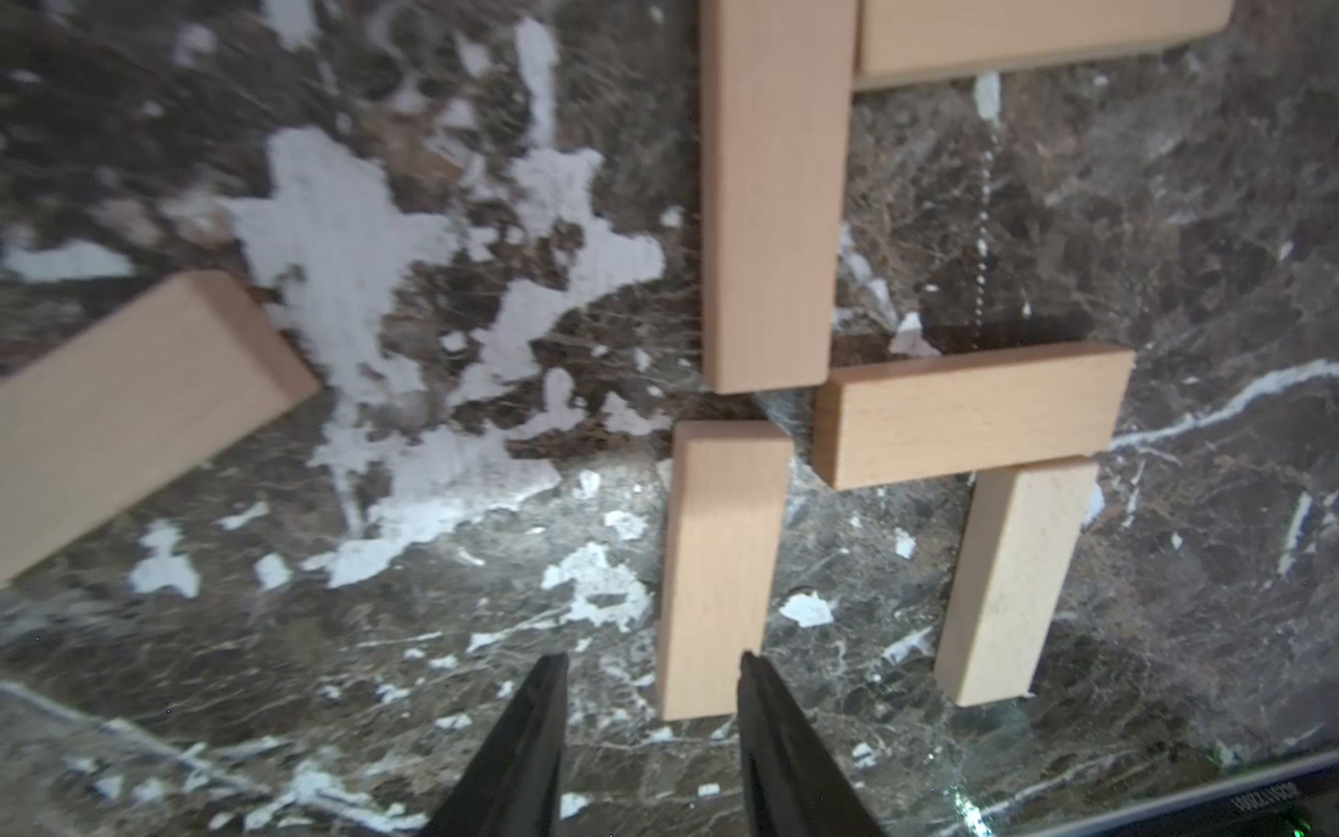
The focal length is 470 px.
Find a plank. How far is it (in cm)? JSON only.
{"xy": [732, 457], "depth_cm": 12.1}
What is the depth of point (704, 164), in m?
0.107
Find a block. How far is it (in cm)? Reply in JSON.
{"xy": [909, 420], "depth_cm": 12.6}
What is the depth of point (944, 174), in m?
0.121
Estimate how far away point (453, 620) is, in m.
0.138
